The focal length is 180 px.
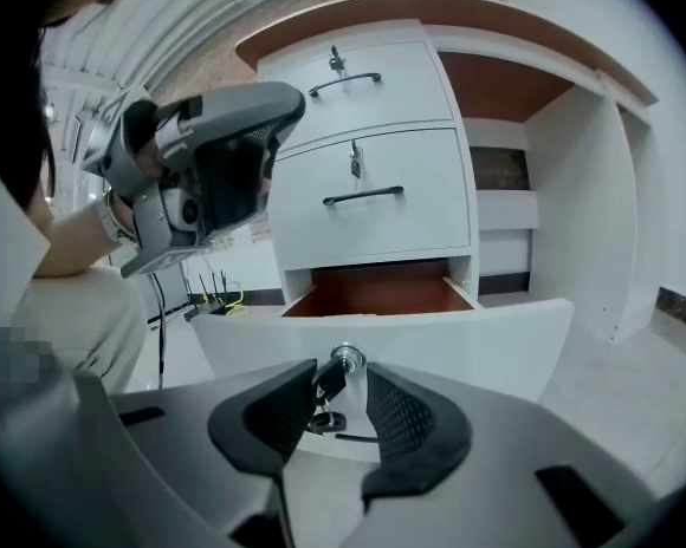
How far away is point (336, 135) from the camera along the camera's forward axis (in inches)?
9.18

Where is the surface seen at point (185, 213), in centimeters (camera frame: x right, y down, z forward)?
(-11.6, -4.5, 10.3)

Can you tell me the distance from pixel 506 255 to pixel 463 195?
2.166ft

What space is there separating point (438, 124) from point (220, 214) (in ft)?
0.98

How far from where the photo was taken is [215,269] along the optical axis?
101.6cm

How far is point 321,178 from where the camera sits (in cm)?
25.6

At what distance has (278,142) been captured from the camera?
131 millimetres

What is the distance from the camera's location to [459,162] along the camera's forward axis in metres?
0.20

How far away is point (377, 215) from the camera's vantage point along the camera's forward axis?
0.25 meters

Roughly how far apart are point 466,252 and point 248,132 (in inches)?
11.29

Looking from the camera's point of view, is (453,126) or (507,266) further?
(507,266)

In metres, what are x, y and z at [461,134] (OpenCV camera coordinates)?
(0.171, -0.204, 0.190)

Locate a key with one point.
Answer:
(335, 378)

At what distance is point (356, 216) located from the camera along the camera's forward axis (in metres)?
0.26

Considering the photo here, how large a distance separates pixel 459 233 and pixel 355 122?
0.23 m

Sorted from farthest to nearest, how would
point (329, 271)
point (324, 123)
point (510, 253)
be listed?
point (510, 253) → point (329, 271) → point (324, 123)

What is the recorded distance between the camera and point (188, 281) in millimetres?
1098

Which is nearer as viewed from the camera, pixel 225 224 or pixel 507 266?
pixel 225 224
